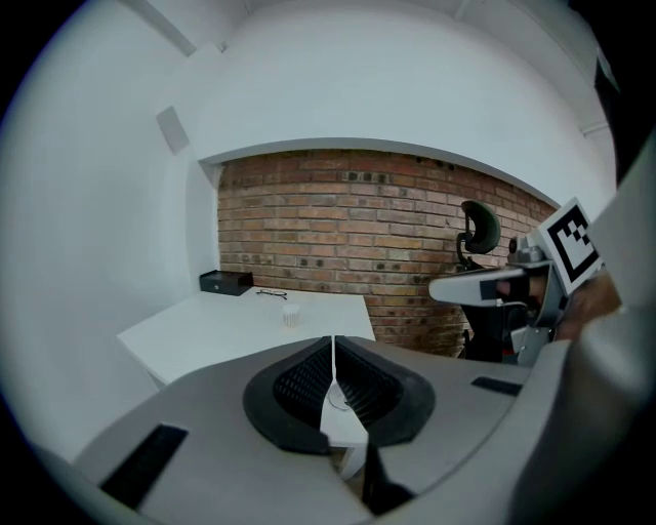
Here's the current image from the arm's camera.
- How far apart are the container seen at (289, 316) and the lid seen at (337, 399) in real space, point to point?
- ~25.9 cm
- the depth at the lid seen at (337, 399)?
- 23.5 cm, roughly.
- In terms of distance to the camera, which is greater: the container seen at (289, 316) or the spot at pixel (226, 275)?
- Farther: the spot at pixel (226, 275)
